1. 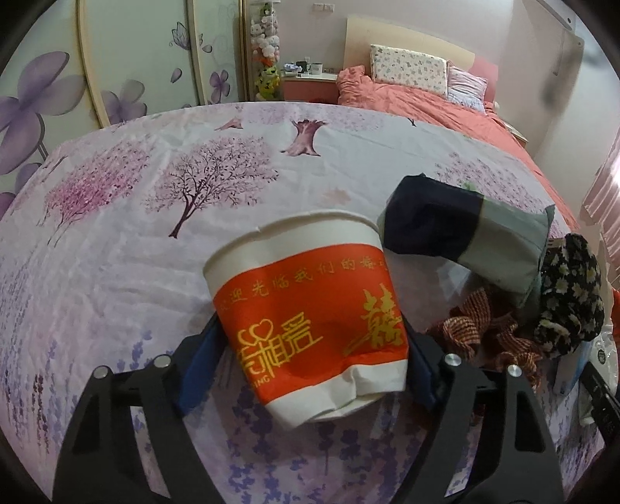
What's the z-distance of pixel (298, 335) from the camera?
84 mm
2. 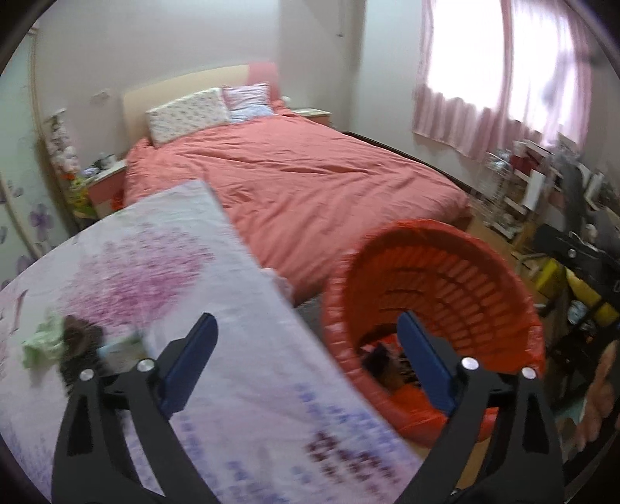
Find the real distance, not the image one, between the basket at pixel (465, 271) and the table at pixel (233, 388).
331 mm
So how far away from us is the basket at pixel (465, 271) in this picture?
297 mm
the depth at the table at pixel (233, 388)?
142 mm
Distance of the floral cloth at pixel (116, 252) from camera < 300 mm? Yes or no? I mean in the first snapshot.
yes
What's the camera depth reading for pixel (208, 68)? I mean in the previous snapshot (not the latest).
1087 mm
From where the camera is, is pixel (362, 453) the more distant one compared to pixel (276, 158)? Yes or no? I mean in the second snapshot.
no
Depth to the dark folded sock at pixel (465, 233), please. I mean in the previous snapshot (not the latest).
112 mm
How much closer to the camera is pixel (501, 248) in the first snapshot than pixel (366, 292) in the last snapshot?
224 mm
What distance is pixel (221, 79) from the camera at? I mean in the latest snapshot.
1585 mm
